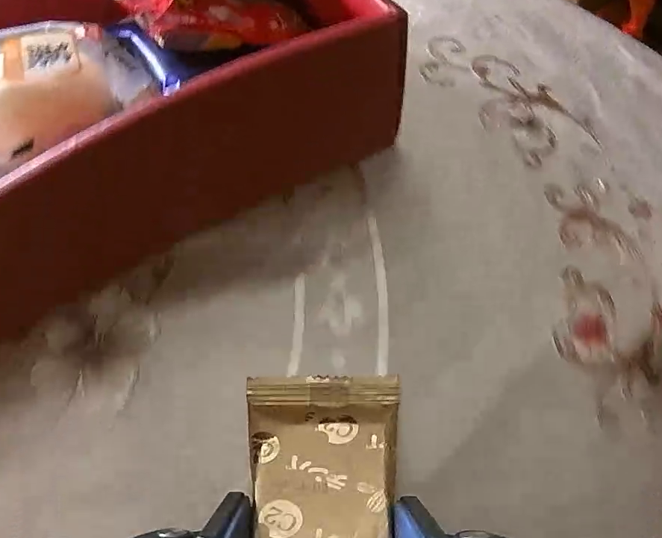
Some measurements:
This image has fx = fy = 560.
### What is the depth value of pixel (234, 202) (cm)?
20.2 cm

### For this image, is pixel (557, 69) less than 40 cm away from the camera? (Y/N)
Y

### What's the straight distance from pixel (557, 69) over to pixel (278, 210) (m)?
0.159 m

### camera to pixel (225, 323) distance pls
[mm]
192 mm

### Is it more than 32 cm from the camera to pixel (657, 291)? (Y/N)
N

